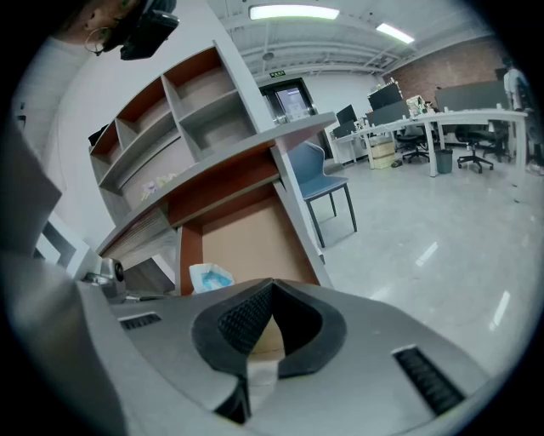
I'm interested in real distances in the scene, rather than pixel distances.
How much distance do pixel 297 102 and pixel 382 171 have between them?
102.35 inches

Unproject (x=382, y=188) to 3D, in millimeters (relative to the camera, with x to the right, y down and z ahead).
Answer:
(1402, -345, 1324)

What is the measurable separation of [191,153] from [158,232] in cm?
34.7

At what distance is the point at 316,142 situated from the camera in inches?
117.48

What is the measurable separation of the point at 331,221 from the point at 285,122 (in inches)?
113.26

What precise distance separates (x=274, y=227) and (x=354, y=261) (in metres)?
0.768

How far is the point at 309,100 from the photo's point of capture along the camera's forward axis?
2.565 m

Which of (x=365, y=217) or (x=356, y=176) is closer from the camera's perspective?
(x=365, y=217)

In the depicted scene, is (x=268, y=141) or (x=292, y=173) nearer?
(x=268, y=141)

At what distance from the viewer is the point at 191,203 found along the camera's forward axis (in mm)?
195

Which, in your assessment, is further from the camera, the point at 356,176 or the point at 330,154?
the point at 330,154

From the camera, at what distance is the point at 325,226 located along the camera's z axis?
3.842 feet

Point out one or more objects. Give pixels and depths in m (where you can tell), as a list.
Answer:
- blue chair (321,174): 1.165 m
- shiny floor (425,248)
- drawer (251,238): 0.222 m

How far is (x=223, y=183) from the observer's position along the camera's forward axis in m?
0.195

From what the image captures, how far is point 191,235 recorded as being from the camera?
21.6 centimetres

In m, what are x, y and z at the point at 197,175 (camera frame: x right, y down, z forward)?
(-0.094, -0.050, 0.144)

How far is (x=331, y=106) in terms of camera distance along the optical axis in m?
2.583

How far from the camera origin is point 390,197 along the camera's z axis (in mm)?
1085
